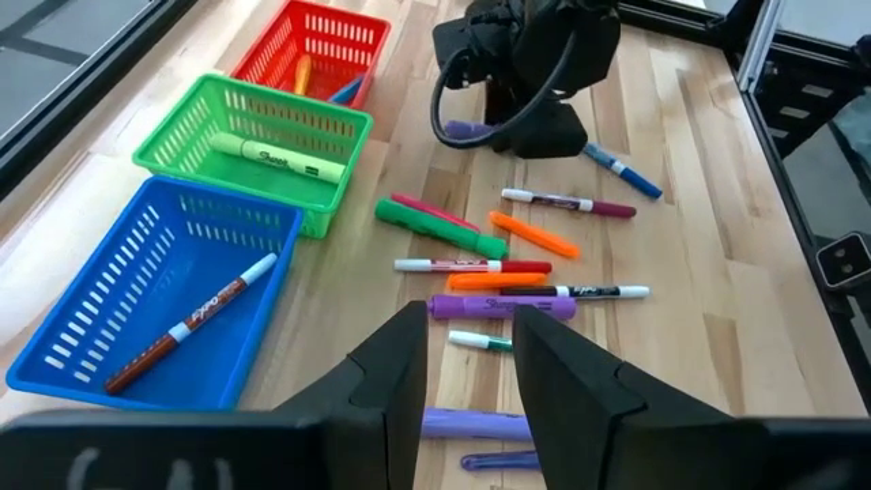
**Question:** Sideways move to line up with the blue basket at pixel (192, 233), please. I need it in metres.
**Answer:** 0.204 metres to the left.

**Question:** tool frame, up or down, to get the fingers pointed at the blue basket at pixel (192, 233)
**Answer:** It's down.

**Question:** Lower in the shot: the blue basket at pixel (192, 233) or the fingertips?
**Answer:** In the shot, the fingertips appear lower than the blue basket at pixel (192, 233).

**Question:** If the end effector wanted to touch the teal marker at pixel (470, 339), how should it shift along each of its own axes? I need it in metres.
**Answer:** It's 0.014 metres to the right, 0.125 metres down and 0.199 metres forward in the gripper's frame.

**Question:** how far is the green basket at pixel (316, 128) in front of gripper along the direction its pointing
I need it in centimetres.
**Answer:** Something like 31.5 centimetres.

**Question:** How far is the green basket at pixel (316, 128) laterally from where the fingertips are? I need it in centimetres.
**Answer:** Estimate: 12.2 centimetres to the left.

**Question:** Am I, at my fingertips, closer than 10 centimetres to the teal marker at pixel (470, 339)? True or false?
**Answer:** False.

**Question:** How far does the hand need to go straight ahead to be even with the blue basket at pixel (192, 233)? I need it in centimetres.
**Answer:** Around 23.1 centimetres forward.

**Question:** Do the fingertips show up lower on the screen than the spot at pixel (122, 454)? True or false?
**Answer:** False.

